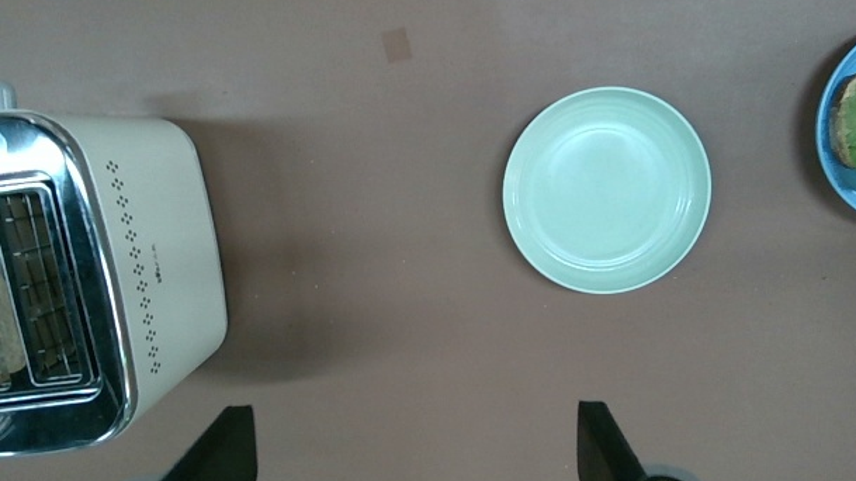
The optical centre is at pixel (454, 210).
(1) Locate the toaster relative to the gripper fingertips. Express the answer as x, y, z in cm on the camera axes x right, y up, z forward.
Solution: [-23.2, 0.2, 22.2]
